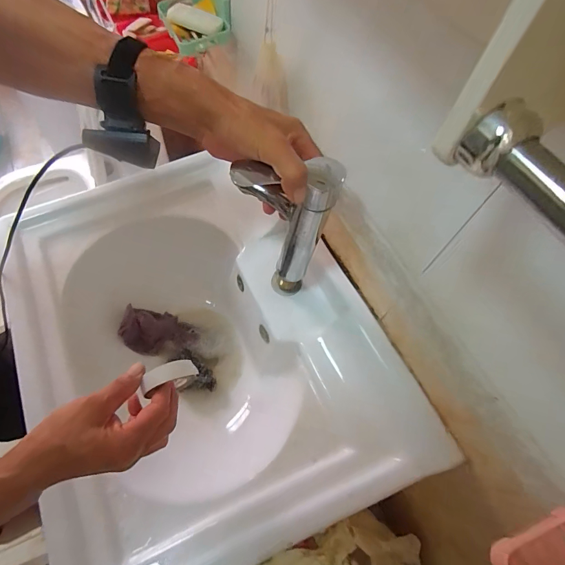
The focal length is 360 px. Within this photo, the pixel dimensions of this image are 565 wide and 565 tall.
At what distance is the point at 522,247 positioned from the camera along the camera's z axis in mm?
300

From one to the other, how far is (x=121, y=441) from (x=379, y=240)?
1.146 feet

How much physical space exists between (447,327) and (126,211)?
54.6cm

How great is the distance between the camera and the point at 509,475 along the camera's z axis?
0.383m

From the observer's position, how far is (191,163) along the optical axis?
664mm

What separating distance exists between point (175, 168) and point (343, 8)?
390mm

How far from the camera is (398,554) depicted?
0.603m

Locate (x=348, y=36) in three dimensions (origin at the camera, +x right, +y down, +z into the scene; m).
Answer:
(0.064, -0.250, 0.392)

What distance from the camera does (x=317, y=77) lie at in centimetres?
46.4

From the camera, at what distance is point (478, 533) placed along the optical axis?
0.480 m

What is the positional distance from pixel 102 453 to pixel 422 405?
14.34 inches

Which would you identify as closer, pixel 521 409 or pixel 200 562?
pixel 521 409

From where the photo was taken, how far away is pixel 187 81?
32.7cm

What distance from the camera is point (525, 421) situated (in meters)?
0.336

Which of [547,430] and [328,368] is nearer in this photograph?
[547,430]

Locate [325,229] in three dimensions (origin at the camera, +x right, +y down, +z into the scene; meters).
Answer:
(0.058, -0.076, 0.547)

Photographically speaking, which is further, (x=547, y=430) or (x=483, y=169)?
(x=547, y=430)

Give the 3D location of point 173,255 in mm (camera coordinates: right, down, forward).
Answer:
(-205, -49, 650)

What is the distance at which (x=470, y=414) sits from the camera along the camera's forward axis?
15.92 inches

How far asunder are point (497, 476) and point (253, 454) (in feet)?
0.977

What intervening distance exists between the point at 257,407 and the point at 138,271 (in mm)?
324

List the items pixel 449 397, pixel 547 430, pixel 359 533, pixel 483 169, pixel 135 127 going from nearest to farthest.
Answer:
pixel 483 169
pixel 547 430
pixel 135 127
pixel 449 397
pixel 359 533

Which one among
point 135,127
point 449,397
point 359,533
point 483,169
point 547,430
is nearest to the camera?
point 483,169
